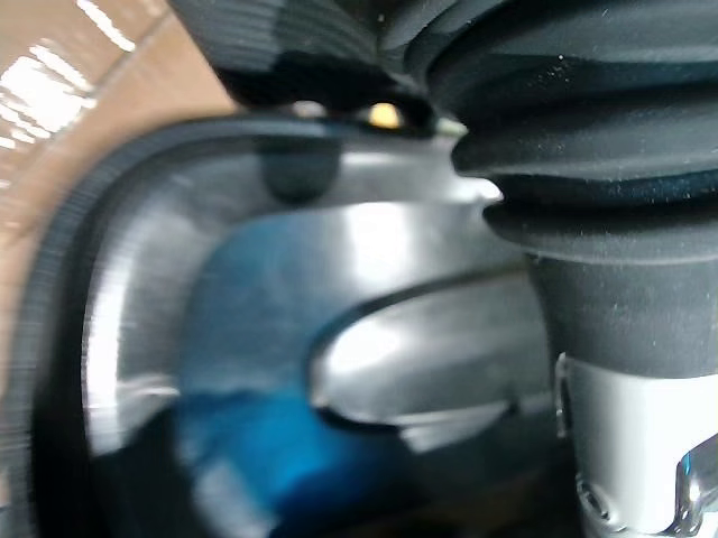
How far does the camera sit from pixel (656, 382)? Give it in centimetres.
6.2 centimetres
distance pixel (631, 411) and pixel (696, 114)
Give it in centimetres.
5.4 centimetres
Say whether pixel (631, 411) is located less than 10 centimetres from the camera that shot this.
yes
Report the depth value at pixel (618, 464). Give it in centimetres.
8.0 centimetres
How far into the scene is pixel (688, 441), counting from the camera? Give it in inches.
2.5 inches
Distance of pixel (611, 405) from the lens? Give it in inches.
2.8 inches
